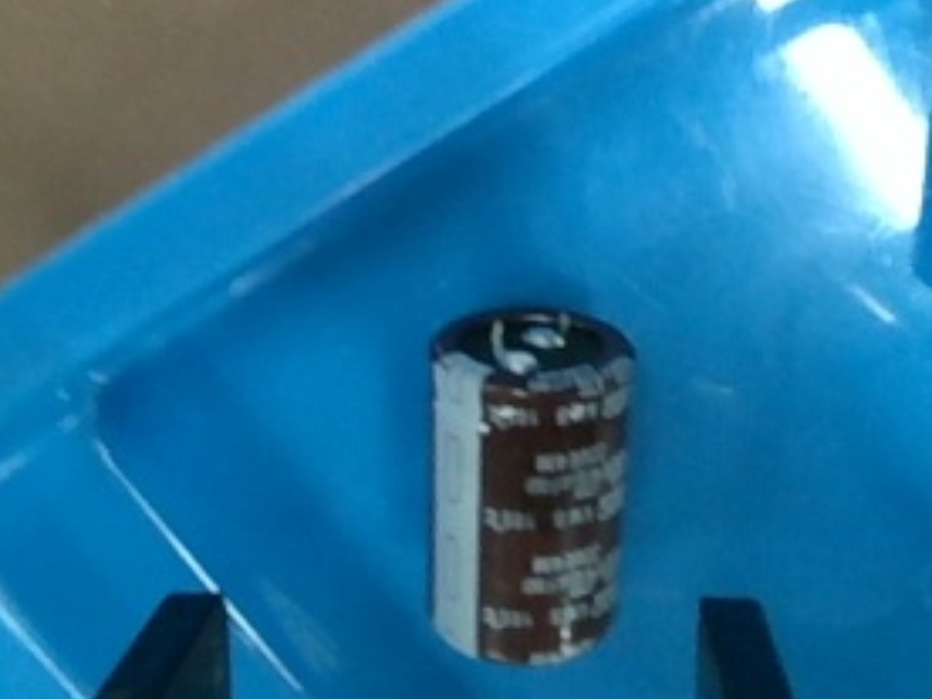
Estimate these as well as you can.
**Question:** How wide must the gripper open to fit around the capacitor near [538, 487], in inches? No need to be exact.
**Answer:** 1 inch.

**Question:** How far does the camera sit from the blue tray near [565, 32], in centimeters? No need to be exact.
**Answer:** 16 centimeters.

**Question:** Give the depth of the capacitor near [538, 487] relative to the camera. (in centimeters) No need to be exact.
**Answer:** 18 centimeters.

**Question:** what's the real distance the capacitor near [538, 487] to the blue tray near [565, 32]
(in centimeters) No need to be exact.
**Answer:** 6 centimeters.

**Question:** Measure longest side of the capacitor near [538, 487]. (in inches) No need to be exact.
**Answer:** 2 inches.

